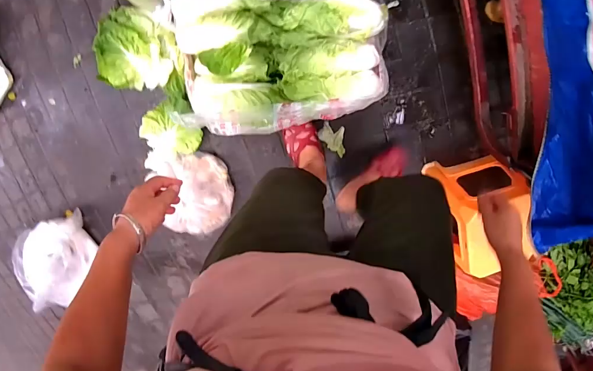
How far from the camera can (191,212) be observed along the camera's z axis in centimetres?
106.4

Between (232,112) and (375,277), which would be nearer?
(375,277)

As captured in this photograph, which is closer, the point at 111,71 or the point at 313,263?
the point at 313,263

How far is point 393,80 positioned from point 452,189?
1.146 ft

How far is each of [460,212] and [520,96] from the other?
34.5cm

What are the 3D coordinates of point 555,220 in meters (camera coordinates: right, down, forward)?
(0.532, 0.053, 0.601)

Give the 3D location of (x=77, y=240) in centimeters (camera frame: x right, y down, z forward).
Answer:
(-78.4, 17.6, 111.5)

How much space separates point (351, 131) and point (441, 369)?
2.749ft

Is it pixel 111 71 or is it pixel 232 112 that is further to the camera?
pixel 111 71

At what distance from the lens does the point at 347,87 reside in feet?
2.694

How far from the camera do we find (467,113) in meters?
1.027

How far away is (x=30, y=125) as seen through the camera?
100.6 centimetres

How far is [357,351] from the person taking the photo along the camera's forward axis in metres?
0.238

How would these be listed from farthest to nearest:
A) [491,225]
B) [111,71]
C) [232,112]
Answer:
[111,71], [232,112], [491,225]

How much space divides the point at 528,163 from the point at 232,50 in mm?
752

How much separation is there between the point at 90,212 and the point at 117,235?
883 mm

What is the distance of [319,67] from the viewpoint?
0.823 m

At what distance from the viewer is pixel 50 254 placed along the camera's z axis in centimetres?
99.4

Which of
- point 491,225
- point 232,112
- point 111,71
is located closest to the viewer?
point 491,225

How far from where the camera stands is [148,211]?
0.447 metres

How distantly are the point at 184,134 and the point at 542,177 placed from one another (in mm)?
943

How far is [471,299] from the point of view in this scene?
3.712 ft

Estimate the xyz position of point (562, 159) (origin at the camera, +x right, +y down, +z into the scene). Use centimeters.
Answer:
(55.1, -7.3, 60.1)
